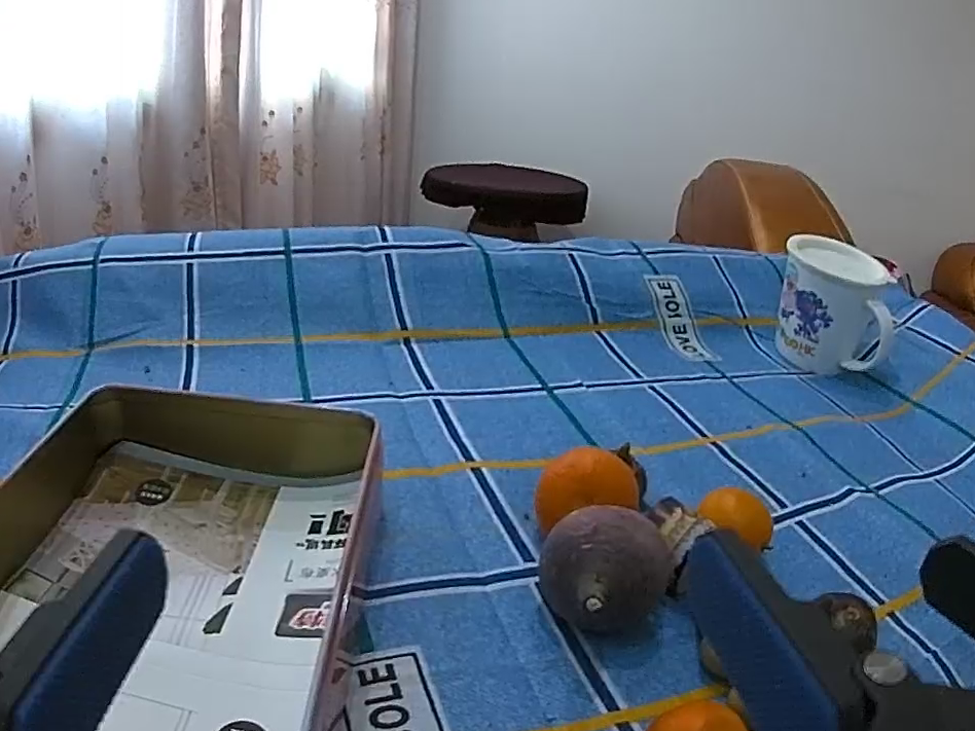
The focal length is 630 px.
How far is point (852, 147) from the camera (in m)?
2.063
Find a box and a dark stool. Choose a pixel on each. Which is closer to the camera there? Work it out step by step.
Box: pixel (223, 664), depth ≈ 20.0 cm
Dark stool: pixel (503, 190), depth ≈ 208.6 cm
Depths: 20.0 < 208.6
Closer: box
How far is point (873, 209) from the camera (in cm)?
211.5
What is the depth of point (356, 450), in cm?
28.7
